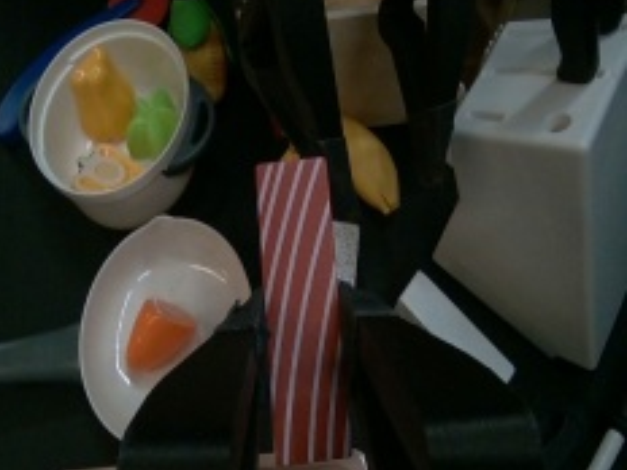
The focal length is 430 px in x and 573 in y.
the salmon span across ... 2.2 centimeters.
the white bowl depth from viewpoint ... 29.9 centimeters.
